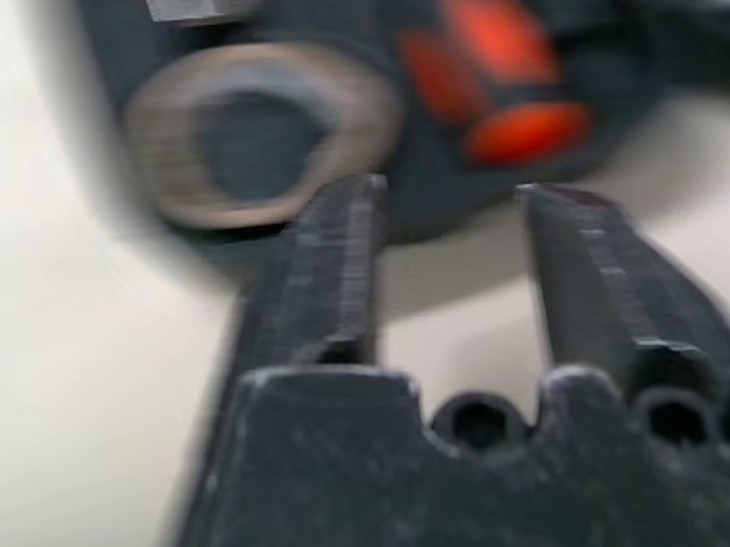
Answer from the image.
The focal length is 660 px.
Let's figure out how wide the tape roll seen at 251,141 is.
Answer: 63mm
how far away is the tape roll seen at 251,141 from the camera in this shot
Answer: 157mm
